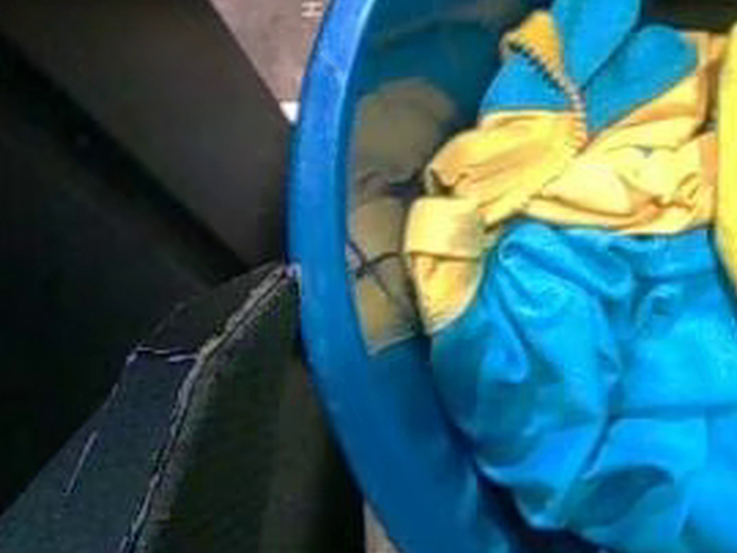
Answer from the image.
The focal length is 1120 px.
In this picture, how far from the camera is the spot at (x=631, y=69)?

385 mm

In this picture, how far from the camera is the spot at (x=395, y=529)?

251 mm

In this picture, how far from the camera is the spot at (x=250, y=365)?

102 mm

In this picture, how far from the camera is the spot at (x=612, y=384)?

366 mm

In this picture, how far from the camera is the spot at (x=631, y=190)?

360 mm

